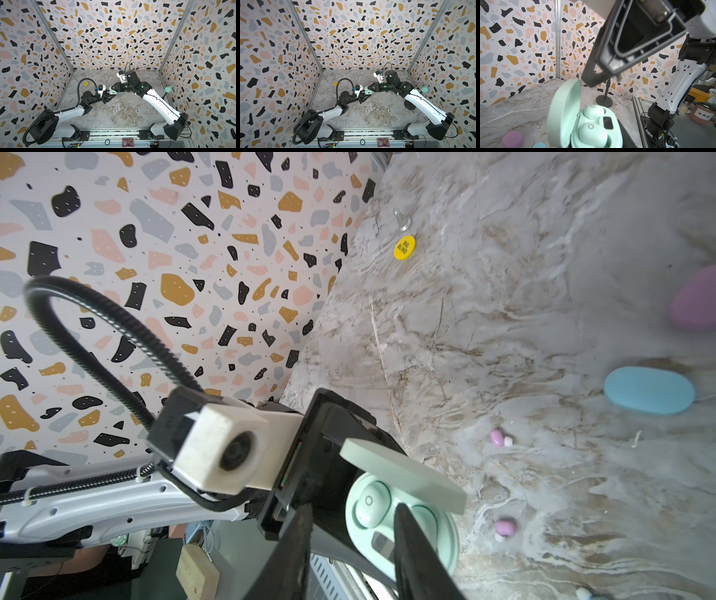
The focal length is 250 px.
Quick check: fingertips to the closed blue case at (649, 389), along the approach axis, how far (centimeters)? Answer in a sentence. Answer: The gripper's remaining advance to be level with the closed blue case at (649, 389) is 14.9 cm.
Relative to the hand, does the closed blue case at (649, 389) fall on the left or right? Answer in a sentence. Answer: In the photo, the closed blue case at (649, 389) is found to the right of the gripper.
